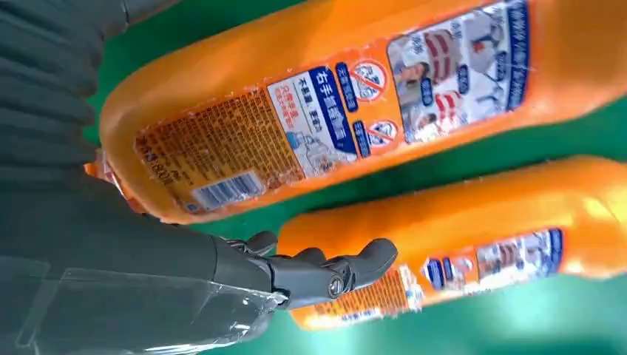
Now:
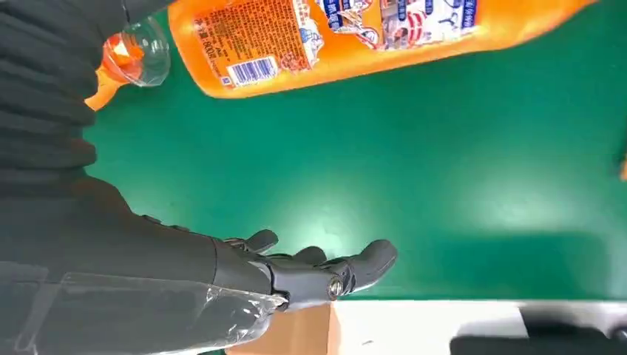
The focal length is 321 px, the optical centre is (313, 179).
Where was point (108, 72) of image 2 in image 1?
hidden
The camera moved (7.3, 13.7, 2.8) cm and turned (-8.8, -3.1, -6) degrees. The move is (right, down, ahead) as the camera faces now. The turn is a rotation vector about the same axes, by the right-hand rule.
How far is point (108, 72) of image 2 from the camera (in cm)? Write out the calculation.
Match in image 1: hidden, so can't triangulate
Estimated depth ≈ 24.4 cm
